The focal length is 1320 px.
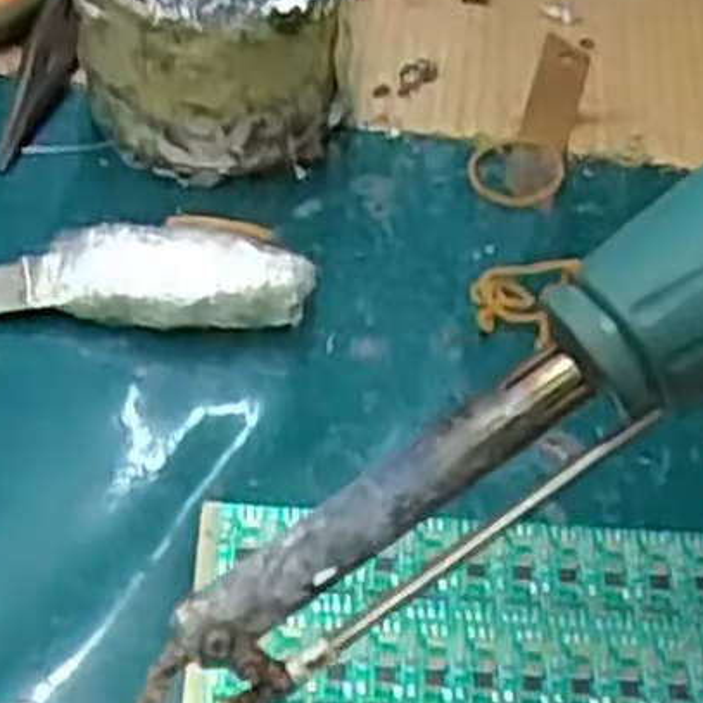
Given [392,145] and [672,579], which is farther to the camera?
[392,145]

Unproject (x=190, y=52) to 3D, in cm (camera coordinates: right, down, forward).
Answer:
(-4.8, -8.8, 40.1)

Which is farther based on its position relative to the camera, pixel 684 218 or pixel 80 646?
pixel 80 646

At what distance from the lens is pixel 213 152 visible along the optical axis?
1.418 ft

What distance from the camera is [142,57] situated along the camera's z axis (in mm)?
409

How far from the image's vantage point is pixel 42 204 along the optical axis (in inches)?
16.61

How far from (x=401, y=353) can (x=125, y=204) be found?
104 mm

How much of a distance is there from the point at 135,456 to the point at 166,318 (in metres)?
0.045

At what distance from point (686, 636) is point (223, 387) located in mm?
146

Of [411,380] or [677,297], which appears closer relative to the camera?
[677,297]

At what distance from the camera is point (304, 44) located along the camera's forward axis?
0.416 m

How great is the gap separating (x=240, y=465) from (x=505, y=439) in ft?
0.478

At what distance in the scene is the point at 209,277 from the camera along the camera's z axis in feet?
1.250

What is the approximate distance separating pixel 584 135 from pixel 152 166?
0.150 metres

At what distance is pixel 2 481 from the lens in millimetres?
350

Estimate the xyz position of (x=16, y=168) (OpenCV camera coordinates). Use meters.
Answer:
(-0.109, -0.059, 0.433)

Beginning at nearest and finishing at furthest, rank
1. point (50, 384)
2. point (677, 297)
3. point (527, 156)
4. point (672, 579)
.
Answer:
point (677, 297)
point (672, 579)
point (50, 384)
point (527, 156)

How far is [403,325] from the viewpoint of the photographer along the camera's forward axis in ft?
1.318

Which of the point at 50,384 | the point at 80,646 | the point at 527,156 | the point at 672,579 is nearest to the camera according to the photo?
the point at 80,646

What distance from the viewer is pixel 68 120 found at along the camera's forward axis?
45.0 centimetres

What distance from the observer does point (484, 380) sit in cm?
39.2

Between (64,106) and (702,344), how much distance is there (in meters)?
0.294

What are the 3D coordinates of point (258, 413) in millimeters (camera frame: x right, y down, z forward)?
(-26, 17, 371)
